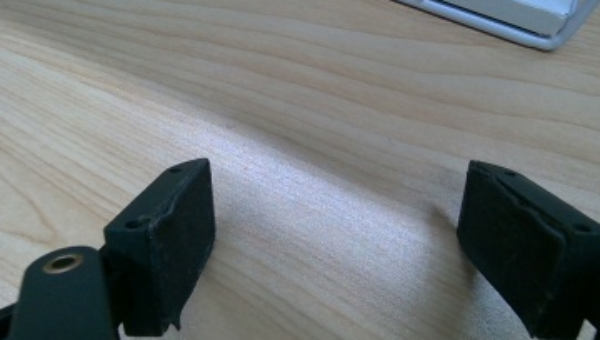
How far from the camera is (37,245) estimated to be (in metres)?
0.104

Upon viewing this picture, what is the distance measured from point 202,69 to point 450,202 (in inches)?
3.86

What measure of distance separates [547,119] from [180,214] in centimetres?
12.3

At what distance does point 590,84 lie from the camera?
129 millimetres

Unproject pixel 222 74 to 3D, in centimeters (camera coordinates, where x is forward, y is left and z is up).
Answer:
(13.4, 2.8, 3.5)

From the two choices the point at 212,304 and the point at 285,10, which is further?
the point at 285,10

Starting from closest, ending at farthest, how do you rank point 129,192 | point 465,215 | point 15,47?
point 465,215, point 129,192, point 15,47

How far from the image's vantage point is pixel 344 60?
136mm

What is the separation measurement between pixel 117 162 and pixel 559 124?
0.148 metres

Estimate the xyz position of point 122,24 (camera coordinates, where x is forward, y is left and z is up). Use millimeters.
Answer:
(147, 71, 59)

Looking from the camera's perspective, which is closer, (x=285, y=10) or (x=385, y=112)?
(x=385, y=112)

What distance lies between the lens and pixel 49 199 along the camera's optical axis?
11.1cm

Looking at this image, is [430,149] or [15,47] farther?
[15,47]

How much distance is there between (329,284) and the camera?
0.097 meters

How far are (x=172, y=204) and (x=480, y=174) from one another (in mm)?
68

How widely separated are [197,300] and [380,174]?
0.064 meters

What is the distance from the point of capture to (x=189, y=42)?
142mm

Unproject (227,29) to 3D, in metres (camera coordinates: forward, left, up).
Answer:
(0.145, 0.029, 0.056)

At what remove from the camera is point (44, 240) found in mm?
104

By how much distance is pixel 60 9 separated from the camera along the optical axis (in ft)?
0.499

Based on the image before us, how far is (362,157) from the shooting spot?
11.6cm

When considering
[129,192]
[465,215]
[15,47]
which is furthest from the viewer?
[15,47]

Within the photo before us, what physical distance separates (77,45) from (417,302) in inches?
5.95
